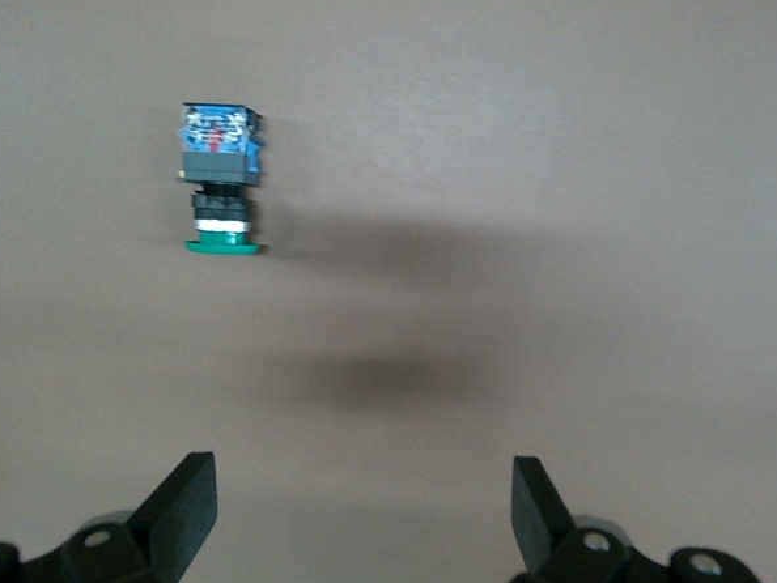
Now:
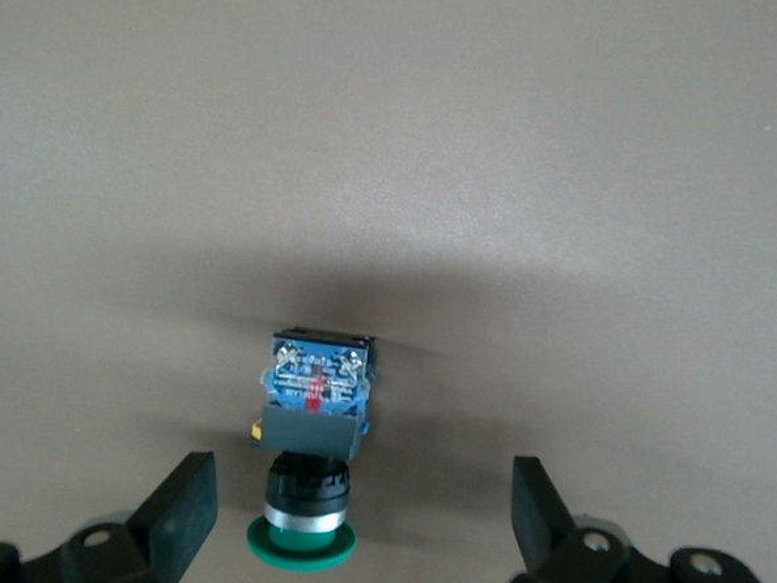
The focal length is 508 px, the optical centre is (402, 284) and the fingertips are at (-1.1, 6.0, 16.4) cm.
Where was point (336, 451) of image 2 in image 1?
[232, 177]
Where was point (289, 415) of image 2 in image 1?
[200, 155]
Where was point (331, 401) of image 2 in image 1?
[226, 144]
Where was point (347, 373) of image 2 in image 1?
[233, 125]
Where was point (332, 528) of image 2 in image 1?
[238, 230]
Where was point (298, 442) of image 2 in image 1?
[208, 173]
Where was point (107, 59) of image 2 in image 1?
out of view
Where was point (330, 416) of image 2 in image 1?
[227, 154]
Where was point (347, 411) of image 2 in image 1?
[237, 149]
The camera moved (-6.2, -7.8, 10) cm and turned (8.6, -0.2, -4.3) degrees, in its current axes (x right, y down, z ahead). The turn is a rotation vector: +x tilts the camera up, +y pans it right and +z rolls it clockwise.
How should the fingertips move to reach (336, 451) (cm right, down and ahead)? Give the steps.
Match in image 1: (232, 177)
Lens distortion: small
Without the rotation = (232, 177) rotated by (-8.6, 0.2, 4.3) degrees = (243, 243)
Disparity in y = 243 - 451 = -208 px
Pixels from centre = 243 - 284 = -41 px
Depth = (focal length * move down - pixels from centre * move ahead) / disparity = (508 * (-7.8) - (-41) * 10) / (-208) = (-3962.4 - (-410)) / (-208) = -3552.4 / (-208) = 17.1 cm
Right of the camera = (x - centre x) * depth / focal length = (336 - 402) * 17.1 / 508 = -2.2 cm
Down from the camera = (y - centre y) * depth / focal length = (451 - 284) * 17.1 / 508 = 5.6 cm
From the fingertips = (right, down, depth) - fingertips = (-2.2, 5.6, 17.1) - (-1.1, 6.0, 16.4) = (-1.1, -0.4, 0.7) cm
Would closing now pinch that exact spot? maybe
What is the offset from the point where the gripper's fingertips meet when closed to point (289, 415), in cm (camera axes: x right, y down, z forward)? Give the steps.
Match in image 1: (200, 155)
Lens distortion: small
Without the rotation = (200, 155) rotated by (-8.6, 0.2, 4.3) degrees = (215, 220)
Disparity in y = 220 - 415 = -195 px
Pixels from centre = 220 - 284 = -64 px
Depth = (focal length * move down - pixels from centre * move ahead) / disparity = (508 * (-7.8) - (-64) * 10) / (-195) = (-3962.4 - (-640)) / (-195) = -3322.4 / (-195) = 17.0 cm
Right of the camera = (x - centre x) * depth / focal length = (289 - 402) * 17.0 / 508 = -3.8 cm
Down from the camera = (y - centre y) * depth / focal length = (415 - 284) * 17.0 / 508 = 4.4 cm
From the fingertips = (right, down, depth) - fingertips = (-3.8, 4.4, 17.0) - (-1.1, 6.0, 16.4) = (-2.7, -1.6, 0.6) cm
Would closing now pinch that exact spot? maybe
